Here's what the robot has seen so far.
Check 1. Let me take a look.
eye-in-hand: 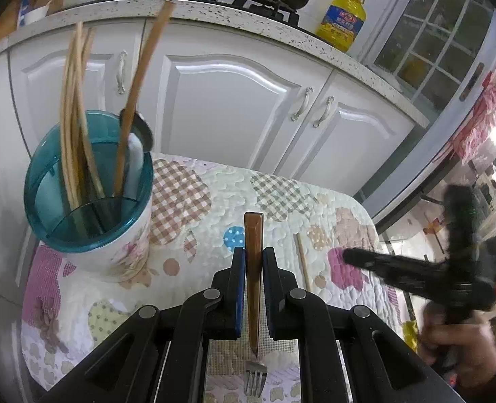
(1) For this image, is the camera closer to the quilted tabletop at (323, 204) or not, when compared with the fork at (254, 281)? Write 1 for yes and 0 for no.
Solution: 0
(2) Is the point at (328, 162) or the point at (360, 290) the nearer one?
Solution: the point at (360, 290)
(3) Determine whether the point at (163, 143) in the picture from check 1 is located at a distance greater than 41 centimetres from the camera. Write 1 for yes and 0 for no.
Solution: 1
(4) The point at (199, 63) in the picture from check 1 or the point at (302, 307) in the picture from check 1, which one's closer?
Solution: the point at (302, 307) in the picture from check 1
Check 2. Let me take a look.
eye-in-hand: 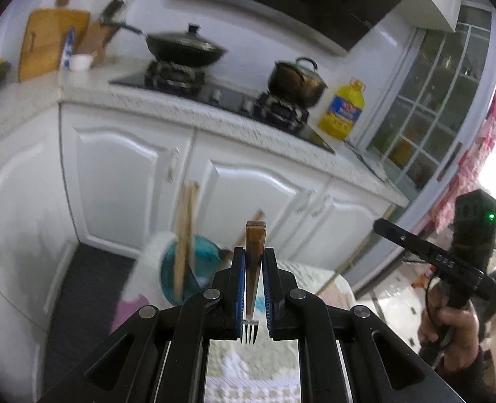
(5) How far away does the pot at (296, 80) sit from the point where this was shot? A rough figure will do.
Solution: ~63 centimetres
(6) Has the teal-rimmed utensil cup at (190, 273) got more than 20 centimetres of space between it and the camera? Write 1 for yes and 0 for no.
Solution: 1
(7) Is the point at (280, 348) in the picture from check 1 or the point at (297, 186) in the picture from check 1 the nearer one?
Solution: the point at (280, 348) in the picture from check 1
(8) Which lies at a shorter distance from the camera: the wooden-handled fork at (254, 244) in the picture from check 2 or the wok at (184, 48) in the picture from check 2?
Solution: the wooden-handled fork
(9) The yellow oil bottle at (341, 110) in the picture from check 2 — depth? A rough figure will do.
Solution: ~91 centimetres
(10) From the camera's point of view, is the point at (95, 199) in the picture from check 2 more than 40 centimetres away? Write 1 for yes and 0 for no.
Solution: 1
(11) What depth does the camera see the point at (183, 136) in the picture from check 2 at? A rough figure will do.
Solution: ~52 centimetres
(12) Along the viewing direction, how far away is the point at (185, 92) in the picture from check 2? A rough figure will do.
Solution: ~56 centimetres
